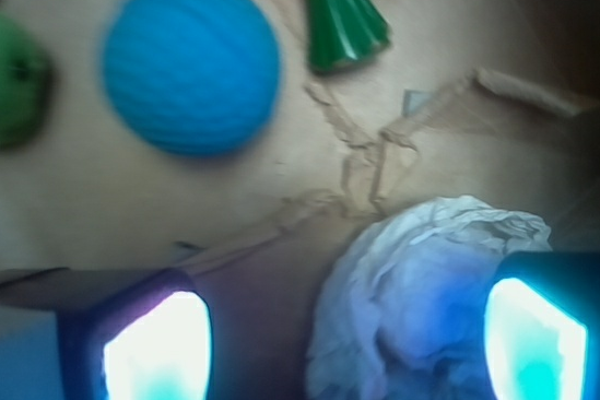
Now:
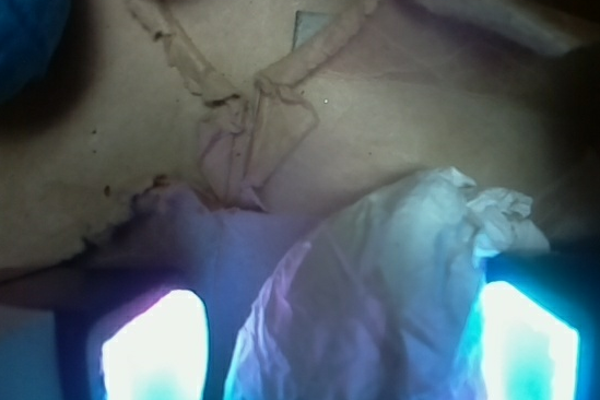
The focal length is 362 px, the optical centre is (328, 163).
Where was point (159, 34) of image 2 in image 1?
[324, 103]
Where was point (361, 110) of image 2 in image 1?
[446, 152]
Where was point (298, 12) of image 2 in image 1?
[406, 90]
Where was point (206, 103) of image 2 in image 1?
[350, 146]
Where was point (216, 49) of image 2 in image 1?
[357, 113]
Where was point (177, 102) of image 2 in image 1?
[332, 145]
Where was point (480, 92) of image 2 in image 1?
[523, 140]
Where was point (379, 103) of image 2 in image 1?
[458, 147]
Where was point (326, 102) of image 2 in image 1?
[424, 146]
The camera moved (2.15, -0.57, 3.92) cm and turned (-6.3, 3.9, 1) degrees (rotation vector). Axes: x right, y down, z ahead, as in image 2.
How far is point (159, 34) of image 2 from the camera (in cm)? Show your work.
In image 1: (324, 103)
Lens distortion: small
Corrected for the turn = (324, 103) rotated by (6.3, -3.9, -1) degrees = (297, 61)
Parallax in x = 297 − 159 = 138 px
Pixels from centre = 297 − 328 = -31 px
Depth = (focal length × move right − pixels from centre × move ahead) ÷ parallax = (362 × 2.15 − (-31) × 3.92) ÷ 138 = (778.3 − (-121.52)) ÷ 138 = 899.82 ÷ 138 = 6.5 cm
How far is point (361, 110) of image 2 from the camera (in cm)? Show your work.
In image 1: (446, 152)
Lens distortion: small
Corrected for the turn = (446, 152) rotated by (6.3, -3.9, -1) degrees = (420, 111)
Parallax in x = 420 − 361 = 59 px
Pixels from centre = 420 − 328 = 92 px
Depth = (focal length × move right − pixels from centre × move ahead) ÷ parallax = (362 × 2.15 − 92 × 3.92) ÷ 59 = (778.3 − 360.64) ÷ 59 = 417.66 ÷ 59 = 7.1 cm
